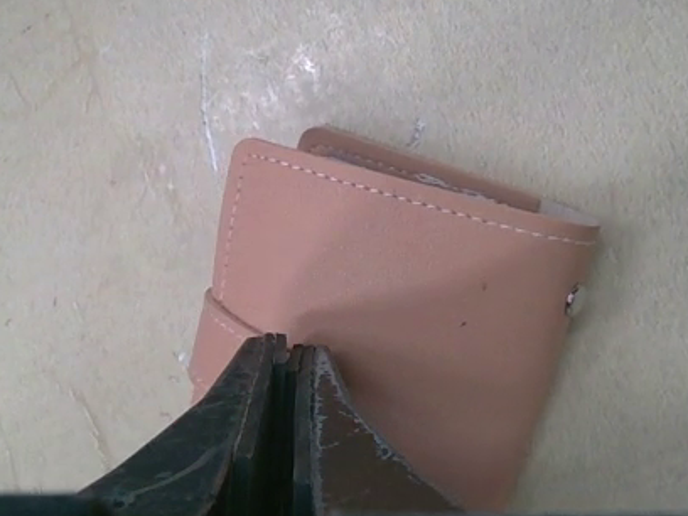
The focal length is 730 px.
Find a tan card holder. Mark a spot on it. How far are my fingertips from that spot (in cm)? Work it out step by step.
Where the fingertips would meet: at (290, 357), depth ≈ 14.8 cm
Tan card holder: at (395, 260), depth ≈ 14.5 cm
Forward = object depth - fingertip depth = 14.5 - 14.8 = -0.3 cm
Right of the fingertips ≈ 2.1 cm
Down from the fingertips ≈ -2.0 cm
Total distance = √(forward² + right² + down²) = √((-0.3)² + 2.1² + (-2.0)²) = 2.9 cm
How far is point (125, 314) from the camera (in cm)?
21.0
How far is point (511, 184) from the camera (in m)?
0.16
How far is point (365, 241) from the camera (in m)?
0.15
